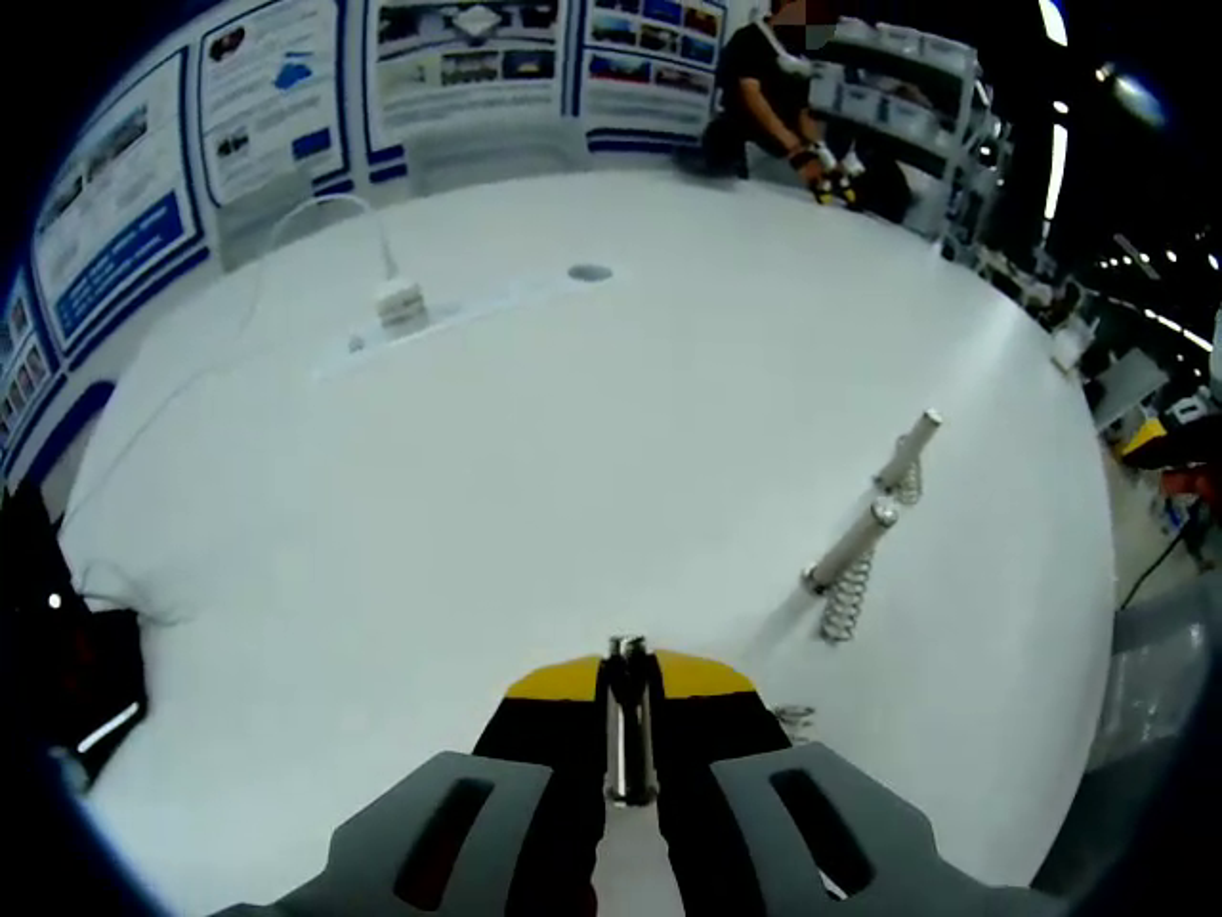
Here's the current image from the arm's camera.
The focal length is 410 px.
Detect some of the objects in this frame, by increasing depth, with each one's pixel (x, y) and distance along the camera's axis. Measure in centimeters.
1. metal spring: [797, 723], 12.2 cm
2. metal spring: [846, 597], 15.4 cm
3. metal spring: [907, 491], 19.8 cm
4. white power adapter: [400, 300], 23.7 cm
5. white power strip: [369, 341], 26.0 cm

